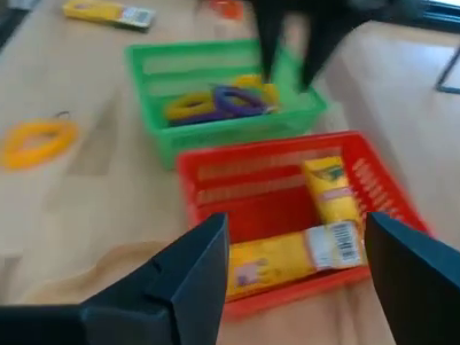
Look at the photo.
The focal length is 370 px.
**Question:** How far laterally do the gripper fingers have to travel to be aligned with the green basket located at 176,70?
**Answer:** Laterally, the green basket located at 176,70 lies away from the gripper tips by 3.9 inches left.

**Question:** Would you say the red basket located at 242,179 is left or right of the gripper?
**Answer:** In the photo, the red basket located at 242,179 is found to the left of the gripper.

**Question:** How far in the gripper's pointing direction does the yellow packet located at 324,169 lie beyond the fingertips?
**Answer:** For the fingertips to be even with the yellow packet located at 324,169, the arm must advance 6.7 inches.

